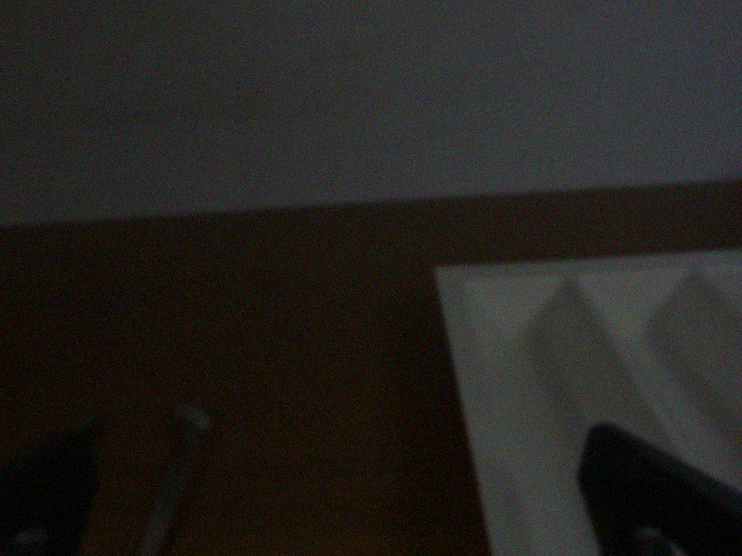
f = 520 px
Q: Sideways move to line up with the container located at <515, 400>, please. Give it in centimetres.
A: 11.2 cm to the right
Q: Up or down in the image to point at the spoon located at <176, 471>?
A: down
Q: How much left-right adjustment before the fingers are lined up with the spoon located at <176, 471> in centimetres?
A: 9.7 cm to the left
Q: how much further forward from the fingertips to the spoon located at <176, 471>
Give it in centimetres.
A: 14.8 cm
